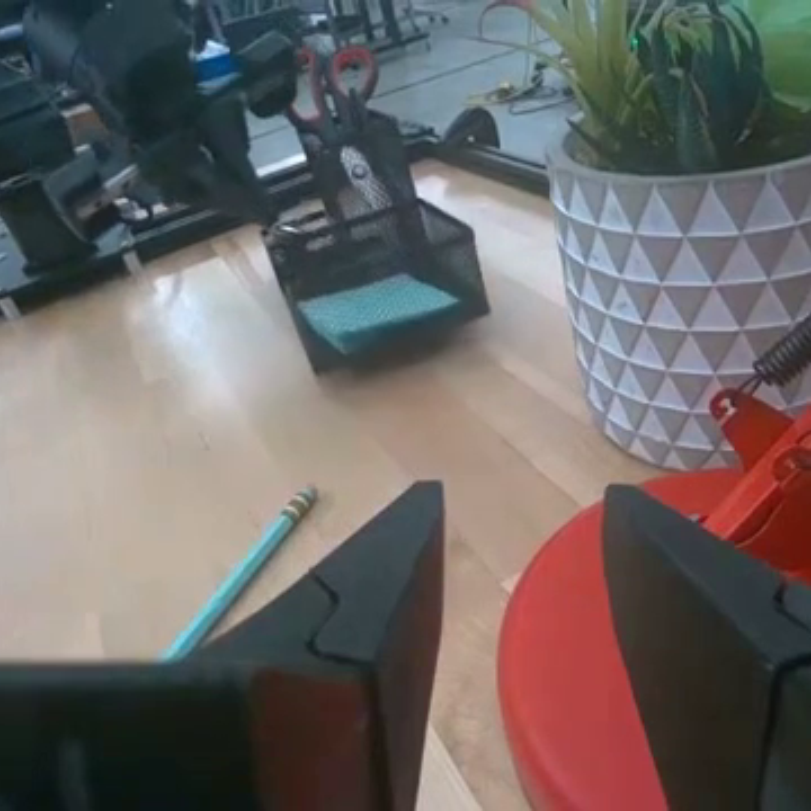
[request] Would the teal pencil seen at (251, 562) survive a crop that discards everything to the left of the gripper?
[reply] no
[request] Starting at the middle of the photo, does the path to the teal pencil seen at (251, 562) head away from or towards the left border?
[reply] towards
